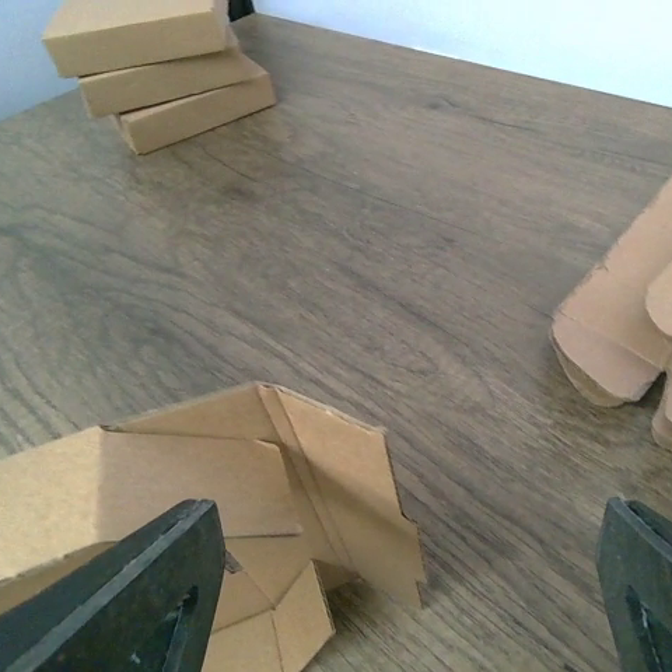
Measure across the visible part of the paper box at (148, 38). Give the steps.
Real size ≈ 13.3 cm
Edges: (42, 38), (224, 38)
Size in the image = 224 − 42 = 182 px
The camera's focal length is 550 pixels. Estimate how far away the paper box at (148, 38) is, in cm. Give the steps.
Depth = focal length × real size ÷ size in the image = 550 × 13.3 ÷ 182 = 40.2 cm
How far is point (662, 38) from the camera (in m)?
0.448
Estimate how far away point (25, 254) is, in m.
0.392
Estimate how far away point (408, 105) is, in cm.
49.2
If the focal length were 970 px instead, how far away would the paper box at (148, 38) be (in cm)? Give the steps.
Depth = focal length × real size ÷ size in the image = 970 × 13.3 ÷ 182 = 70.9 cm
